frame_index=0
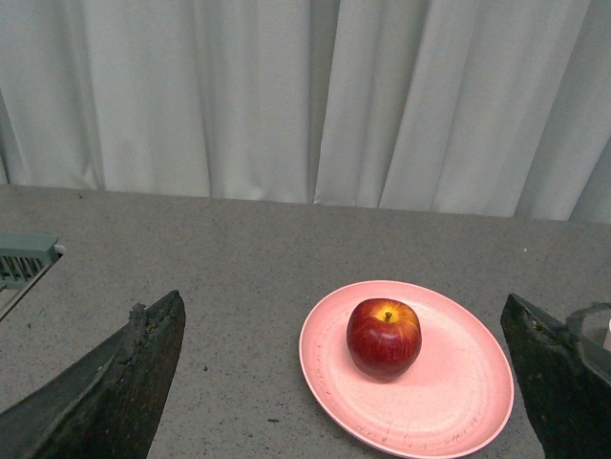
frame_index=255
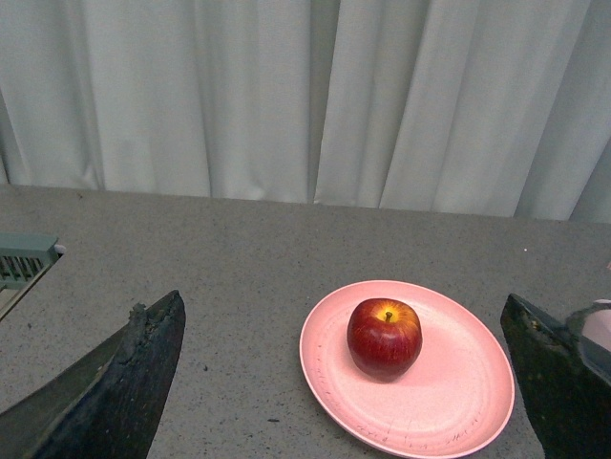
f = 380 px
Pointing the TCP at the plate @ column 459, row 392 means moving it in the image down.
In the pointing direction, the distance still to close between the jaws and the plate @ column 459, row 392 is 183 mm.
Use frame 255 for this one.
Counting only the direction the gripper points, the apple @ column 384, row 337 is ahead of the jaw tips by 194 mm.
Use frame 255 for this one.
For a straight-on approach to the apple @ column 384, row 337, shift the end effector 68 mm to the right and 205 mm down.
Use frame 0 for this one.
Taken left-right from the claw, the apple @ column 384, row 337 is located 68 mm to the right.
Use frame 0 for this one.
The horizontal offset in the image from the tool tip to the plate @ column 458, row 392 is 152 mm to the right.
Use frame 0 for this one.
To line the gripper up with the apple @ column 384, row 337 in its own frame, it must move 205 mm down.
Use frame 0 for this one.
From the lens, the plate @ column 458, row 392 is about 398 mm away.
